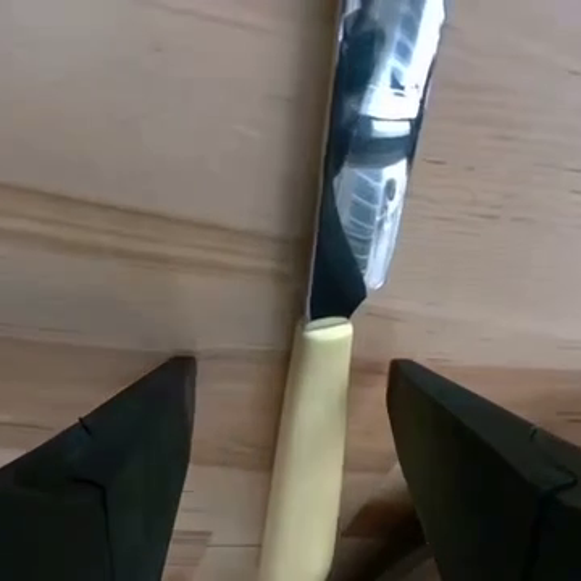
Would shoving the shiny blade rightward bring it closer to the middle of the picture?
no
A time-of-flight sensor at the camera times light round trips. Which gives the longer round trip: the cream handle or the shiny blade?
the cream handle
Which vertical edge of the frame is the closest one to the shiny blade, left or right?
right
